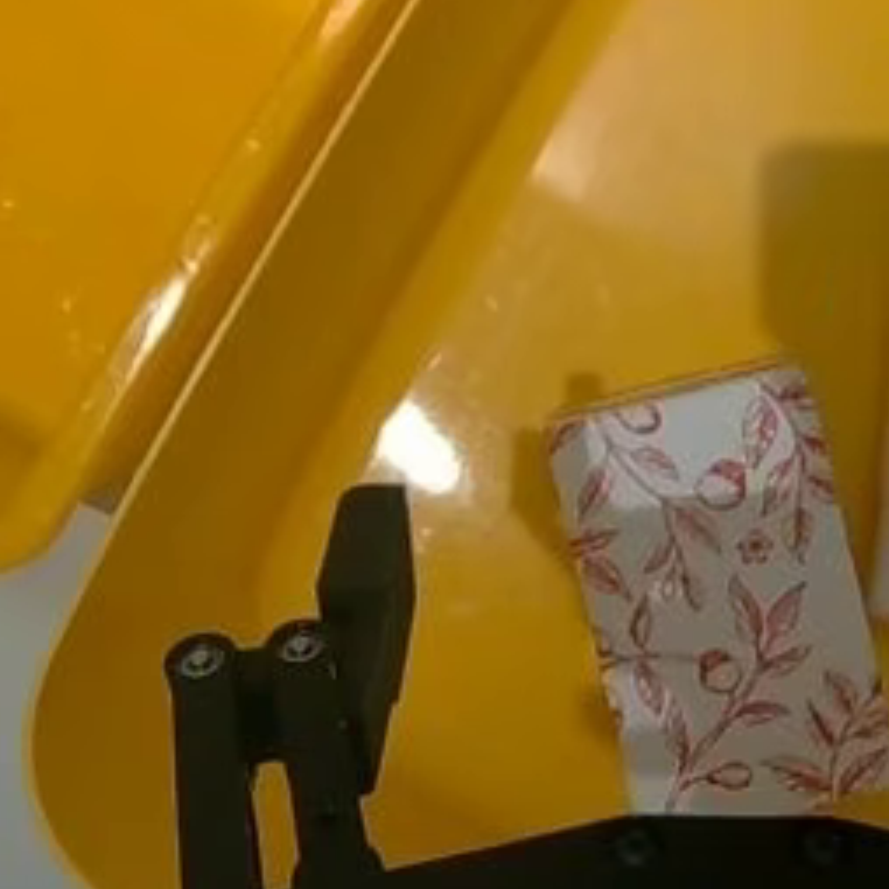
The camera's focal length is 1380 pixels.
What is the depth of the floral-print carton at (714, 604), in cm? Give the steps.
Actual size ≈ 6.3 cm
Endpoints: (592, 635), (854, 570)
Size in pixels = √((854 − 592)² + (635 − 570)²) = 270 px
Depth = focal length × actual size ÷ size in pixels = 1380 × 6.3 ÷ 270 = 32.2 cm
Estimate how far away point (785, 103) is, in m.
0.356
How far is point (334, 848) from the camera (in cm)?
13.1
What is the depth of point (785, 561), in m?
0.319
